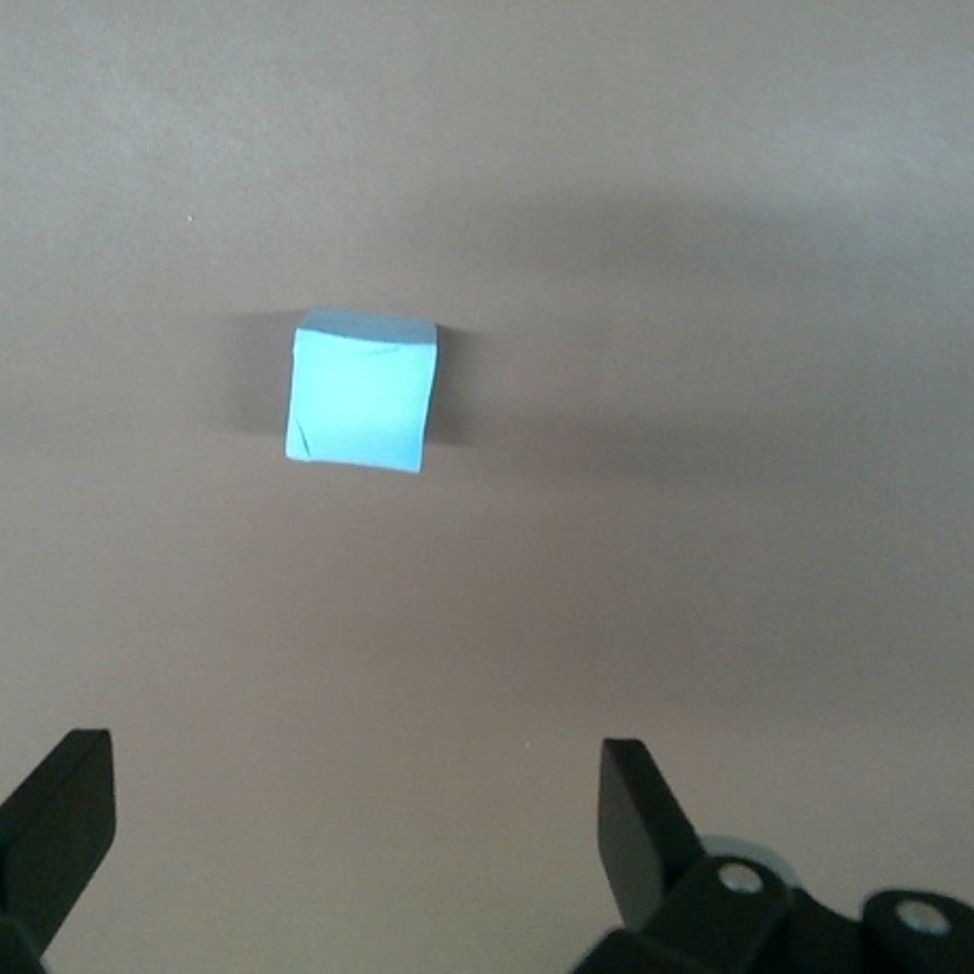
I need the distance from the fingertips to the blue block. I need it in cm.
23 cm.
